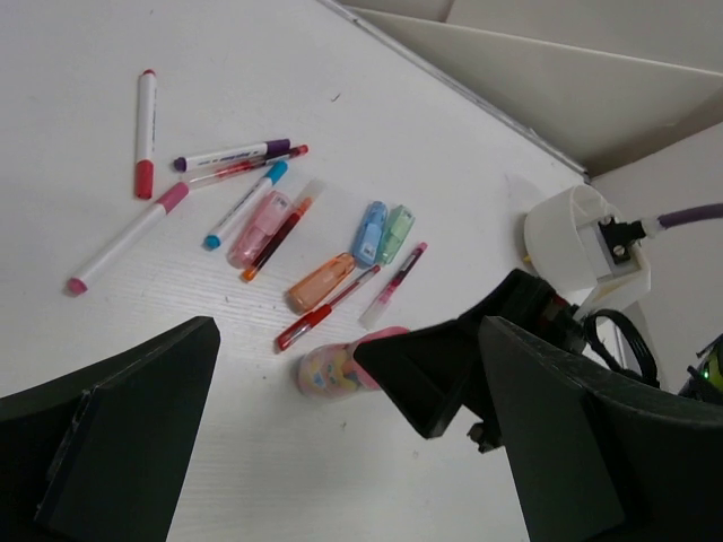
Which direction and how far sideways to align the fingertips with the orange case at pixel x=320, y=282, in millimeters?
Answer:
35mm to the left.
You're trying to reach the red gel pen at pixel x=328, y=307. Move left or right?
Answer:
Left.
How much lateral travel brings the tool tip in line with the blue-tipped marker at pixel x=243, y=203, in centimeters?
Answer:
10.2cm to the left.
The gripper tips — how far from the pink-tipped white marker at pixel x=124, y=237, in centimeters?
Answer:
25.5cm.
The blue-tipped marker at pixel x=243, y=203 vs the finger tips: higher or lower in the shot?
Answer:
Higher.
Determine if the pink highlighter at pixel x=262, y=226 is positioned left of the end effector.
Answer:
Yes.
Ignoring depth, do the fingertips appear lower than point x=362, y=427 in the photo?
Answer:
No.
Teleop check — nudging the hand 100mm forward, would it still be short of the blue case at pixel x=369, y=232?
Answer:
Yes.
